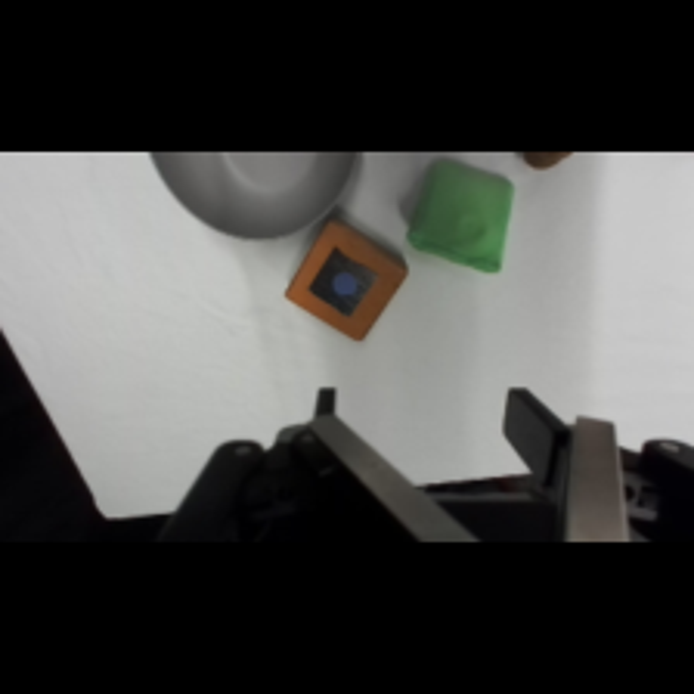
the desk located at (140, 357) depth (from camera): 17.7 inches.
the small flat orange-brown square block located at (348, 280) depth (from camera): 14.3 inches.
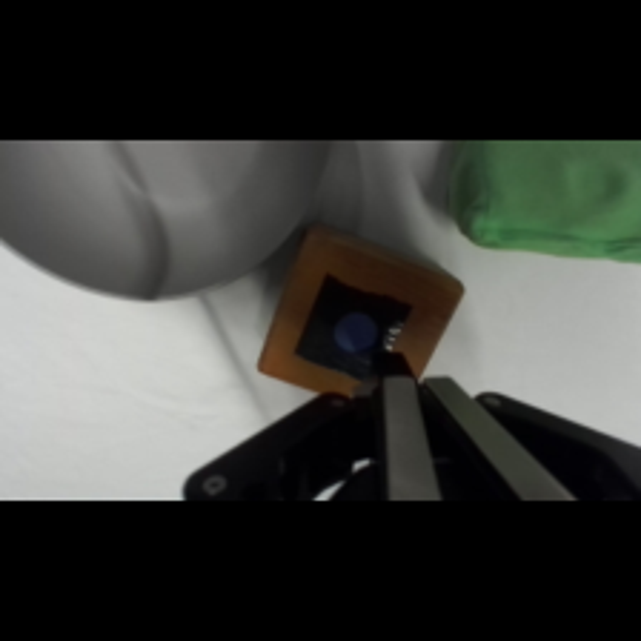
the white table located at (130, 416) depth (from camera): 10.1 inches.
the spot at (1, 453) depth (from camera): 10.7 inches.
